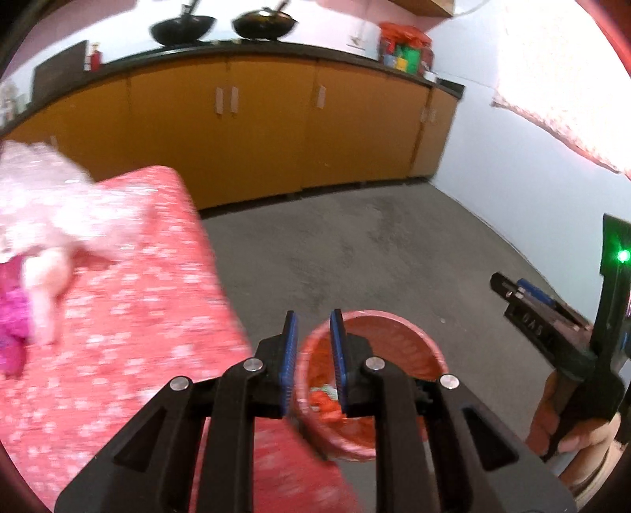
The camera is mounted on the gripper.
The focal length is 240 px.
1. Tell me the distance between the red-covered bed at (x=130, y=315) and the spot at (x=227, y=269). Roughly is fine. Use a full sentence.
The distance from the red-covered bed at (x=130, y=315) to the spot at (x=227, y=269) is 73cm.
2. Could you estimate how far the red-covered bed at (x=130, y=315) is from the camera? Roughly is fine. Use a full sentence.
Relative to the camera, the red-covered bed at (x=130, y=315) sits at a depth of 15cm.
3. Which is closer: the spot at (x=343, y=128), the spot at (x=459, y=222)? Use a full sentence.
Out of the spot at (x=343, y=128) and the spot at (x=459, y=222), closest to the camera is the spot at (x=343, y=128).
